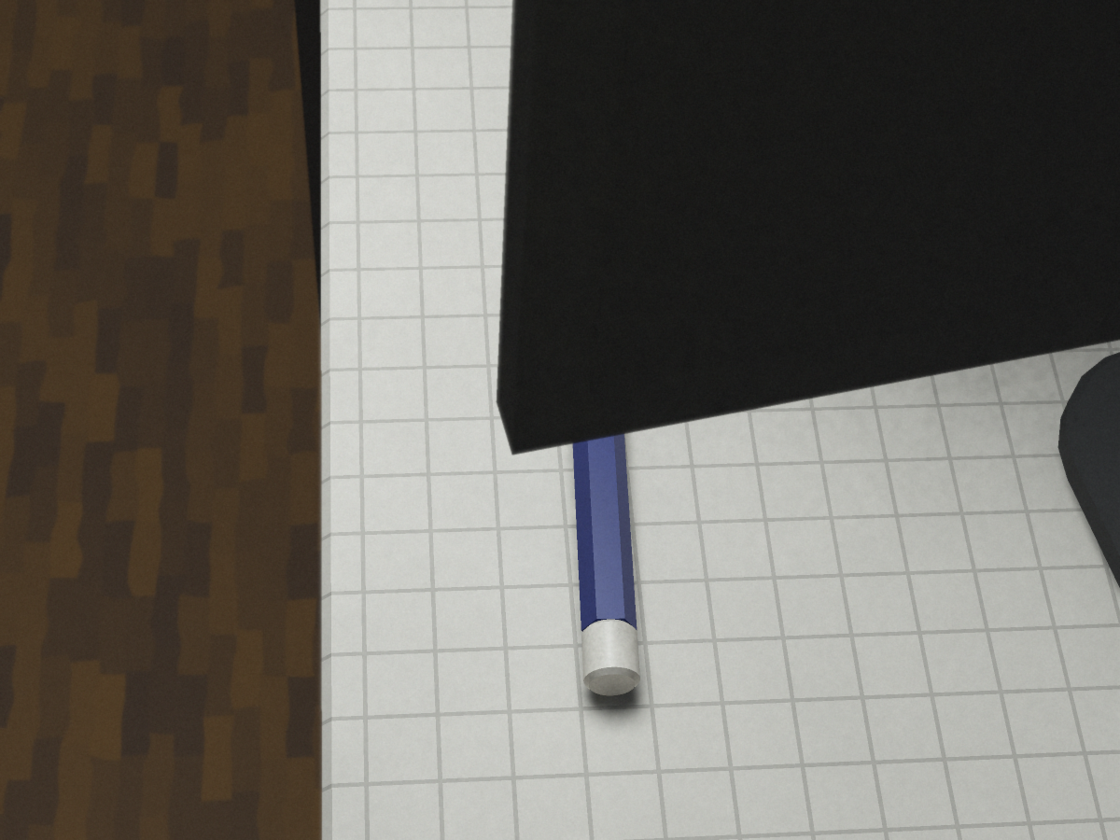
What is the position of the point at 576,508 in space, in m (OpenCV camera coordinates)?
(0.003, 0.018, 0.406)

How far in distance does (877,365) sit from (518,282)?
0.053 metres

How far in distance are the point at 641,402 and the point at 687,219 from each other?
3.3cm

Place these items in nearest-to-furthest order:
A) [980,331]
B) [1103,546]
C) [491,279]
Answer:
1. [980,331]
2. [1103,546]
3. [491,279]

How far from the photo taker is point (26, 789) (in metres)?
1.366

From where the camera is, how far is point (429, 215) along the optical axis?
45.6 centimetres

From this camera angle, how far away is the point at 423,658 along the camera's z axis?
1.282 feet

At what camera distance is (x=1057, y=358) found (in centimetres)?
44.1

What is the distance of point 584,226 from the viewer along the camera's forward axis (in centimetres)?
20.7

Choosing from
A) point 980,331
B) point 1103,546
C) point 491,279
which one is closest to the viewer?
point 980,331

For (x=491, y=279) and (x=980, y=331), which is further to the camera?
(x=491, y=279)

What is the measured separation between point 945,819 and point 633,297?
193 millimetres

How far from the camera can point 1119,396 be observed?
42.4cm

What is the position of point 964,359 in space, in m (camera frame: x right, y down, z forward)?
(0.050, -0.007, 0.248)

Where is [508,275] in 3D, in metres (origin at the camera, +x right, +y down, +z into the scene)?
(-0.006, -0.016, 0.219)

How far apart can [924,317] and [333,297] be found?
8.85 inches

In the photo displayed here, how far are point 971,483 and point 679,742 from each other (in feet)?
0.292

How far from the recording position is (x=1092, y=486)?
0.411 meters

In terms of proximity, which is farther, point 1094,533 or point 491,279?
point 491,279

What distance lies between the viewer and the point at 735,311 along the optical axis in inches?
8.89

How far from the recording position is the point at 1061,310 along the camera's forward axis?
0.802ft

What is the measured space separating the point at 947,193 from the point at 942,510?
20.7 centimetres
